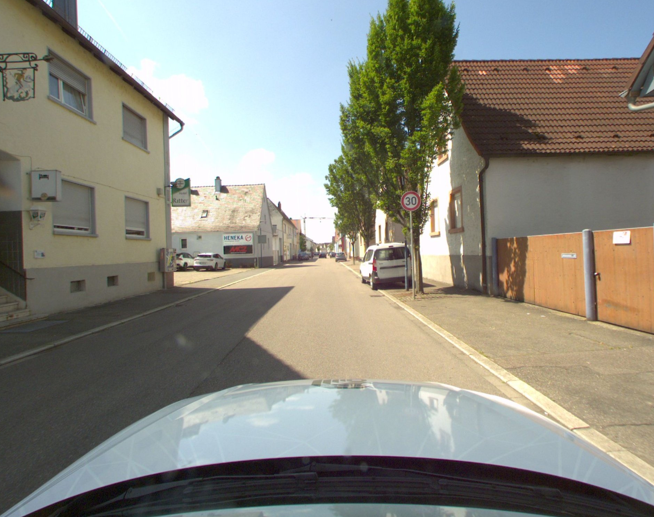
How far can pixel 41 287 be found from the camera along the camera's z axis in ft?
29.5

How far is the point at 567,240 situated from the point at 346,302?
5738mm

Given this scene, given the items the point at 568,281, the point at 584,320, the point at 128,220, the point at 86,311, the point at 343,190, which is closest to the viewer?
the point at 584,320

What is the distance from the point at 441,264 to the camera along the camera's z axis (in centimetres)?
1402

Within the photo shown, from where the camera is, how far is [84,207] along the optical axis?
10.8 metres

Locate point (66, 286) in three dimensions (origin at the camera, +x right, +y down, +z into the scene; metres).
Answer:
(-7.39, 0.78, 9.79)

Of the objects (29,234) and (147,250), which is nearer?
(29,234)

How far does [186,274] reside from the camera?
2614 centimetres

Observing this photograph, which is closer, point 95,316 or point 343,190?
point 95,316

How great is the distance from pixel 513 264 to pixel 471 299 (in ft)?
4.70

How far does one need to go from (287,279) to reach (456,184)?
419 inches

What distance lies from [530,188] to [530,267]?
3.15m

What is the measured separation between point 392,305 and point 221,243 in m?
28.6

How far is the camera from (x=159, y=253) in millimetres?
15077

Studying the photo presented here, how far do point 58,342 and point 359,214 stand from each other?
2003 centimetres

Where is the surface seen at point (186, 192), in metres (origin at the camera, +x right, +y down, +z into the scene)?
(-6.53, -3.04, 15.85)

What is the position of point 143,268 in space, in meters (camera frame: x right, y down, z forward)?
(-7.34, 0.40, 13.71)

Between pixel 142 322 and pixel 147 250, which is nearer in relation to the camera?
pixel 142 322

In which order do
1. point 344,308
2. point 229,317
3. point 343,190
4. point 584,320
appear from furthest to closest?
1. point 343,190
2. point 344,308
3. point 229,317
4. point 584,320

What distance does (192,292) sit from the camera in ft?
47.4

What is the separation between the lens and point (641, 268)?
5326 millimetres

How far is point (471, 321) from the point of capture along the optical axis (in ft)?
22.2

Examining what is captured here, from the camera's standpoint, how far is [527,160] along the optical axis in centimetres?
1001
